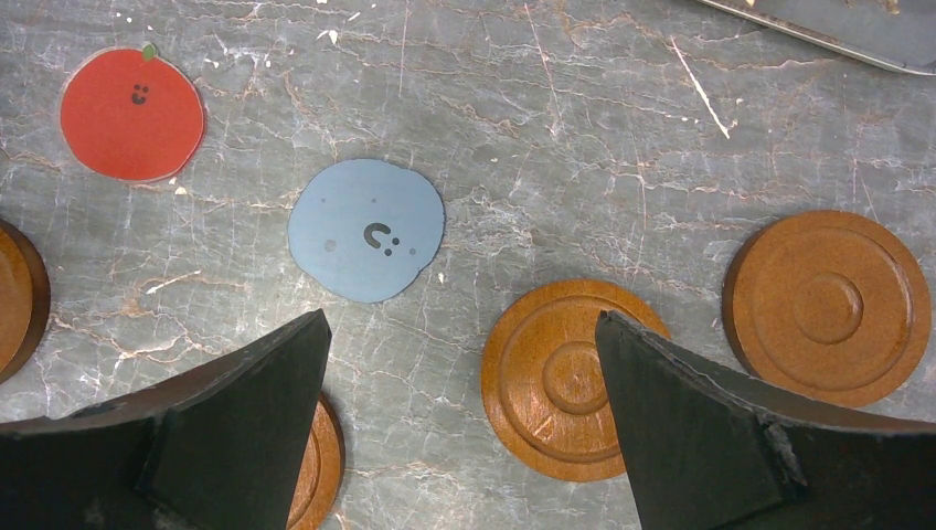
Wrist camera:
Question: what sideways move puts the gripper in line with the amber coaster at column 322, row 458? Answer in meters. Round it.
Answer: 0.08 meters to the left

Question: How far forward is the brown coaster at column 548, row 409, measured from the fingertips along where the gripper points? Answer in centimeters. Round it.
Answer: approx. 2 centimeters

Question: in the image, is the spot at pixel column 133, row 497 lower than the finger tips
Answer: yes

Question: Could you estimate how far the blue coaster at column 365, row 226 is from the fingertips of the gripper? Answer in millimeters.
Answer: approx. 142 millimeters

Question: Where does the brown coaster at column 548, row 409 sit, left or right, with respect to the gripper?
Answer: right

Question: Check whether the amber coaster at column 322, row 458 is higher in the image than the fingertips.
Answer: no

